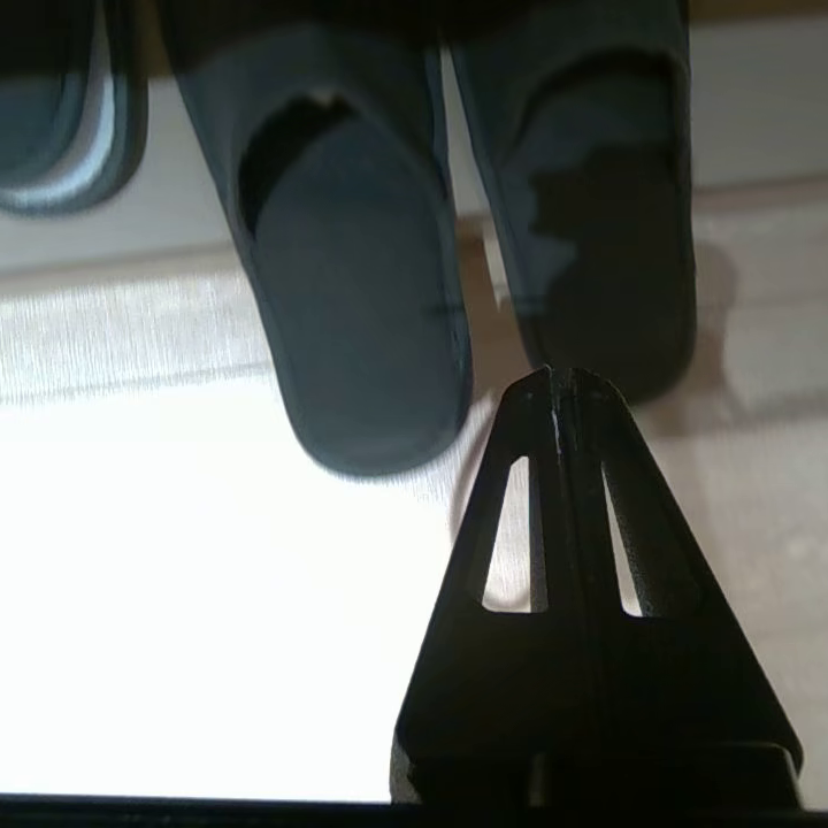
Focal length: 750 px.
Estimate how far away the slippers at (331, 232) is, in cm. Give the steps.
Physical size ≈ 9.7 cm
Endpoints: (235, 242), (454, 220)
Size in pixels = sqrt((454 - 235)^2 + (242 - 220)^2) = 220 px
Distance from the camera = focal length * physical size / size in pixels = 750 * 9.7 / 220 = 33.1 cm
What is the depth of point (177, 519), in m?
0.425
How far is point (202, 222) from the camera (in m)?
0.341
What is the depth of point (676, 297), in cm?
34.0
